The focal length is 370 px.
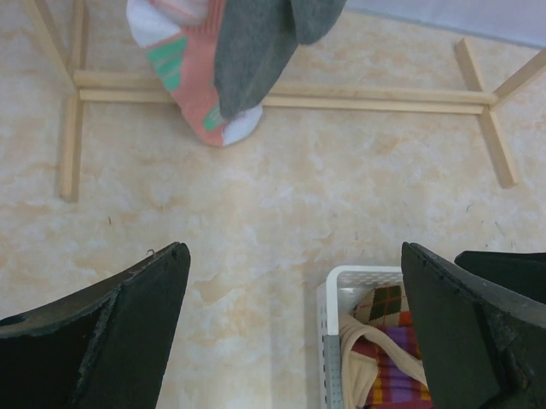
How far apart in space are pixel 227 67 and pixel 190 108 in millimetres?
116

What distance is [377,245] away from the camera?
1.528ft

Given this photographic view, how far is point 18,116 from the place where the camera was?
1.427 ft

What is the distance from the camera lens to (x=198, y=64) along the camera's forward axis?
34.4cm

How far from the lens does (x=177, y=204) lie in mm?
435

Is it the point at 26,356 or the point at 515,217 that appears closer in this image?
the point at 26,356

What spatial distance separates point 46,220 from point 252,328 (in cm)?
24.7

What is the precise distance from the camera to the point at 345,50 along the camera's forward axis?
0.573 m

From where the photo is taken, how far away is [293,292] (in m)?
0.425

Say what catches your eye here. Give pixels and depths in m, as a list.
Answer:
- basket (334, 285): 0.349 m
- pink sock (193, 89): 0.373 m
- grey sock (255, 51): 0.273 m

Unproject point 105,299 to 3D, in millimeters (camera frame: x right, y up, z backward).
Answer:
(-40, -23, -90)

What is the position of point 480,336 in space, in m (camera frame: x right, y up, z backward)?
(0.048, -0.031, -0.083)

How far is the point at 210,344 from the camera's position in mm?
390

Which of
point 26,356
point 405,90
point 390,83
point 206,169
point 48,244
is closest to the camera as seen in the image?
point 26,356

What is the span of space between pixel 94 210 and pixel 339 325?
290 mm

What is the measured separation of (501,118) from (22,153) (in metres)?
0.686

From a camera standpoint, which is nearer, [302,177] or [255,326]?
[255,326]

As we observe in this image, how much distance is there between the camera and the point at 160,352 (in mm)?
121
